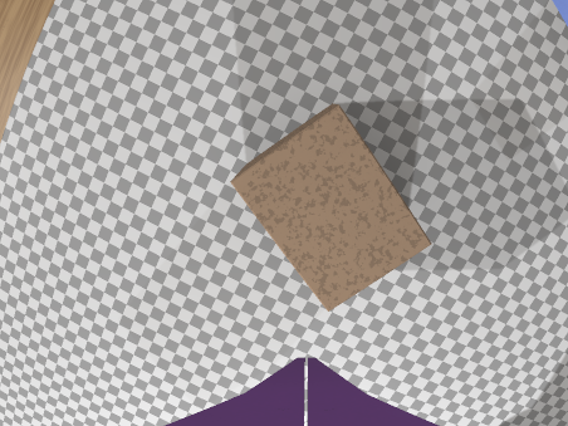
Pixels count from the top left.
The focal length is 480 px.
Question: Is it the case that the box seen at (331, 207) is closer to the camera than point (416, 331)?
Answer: yes

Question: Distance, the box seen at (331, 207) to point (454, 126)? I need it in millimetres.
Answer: around 108 millimetres

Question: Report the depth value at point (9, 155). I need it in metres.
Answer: around 0.298 metres

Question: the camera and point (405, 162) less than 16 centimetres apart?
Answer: no

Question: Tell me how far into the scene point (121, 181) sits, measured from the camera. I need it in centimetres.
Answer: around 29.8 centimetres

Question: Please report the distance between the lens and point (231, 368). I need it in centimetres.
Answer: around 32.7 centimetres

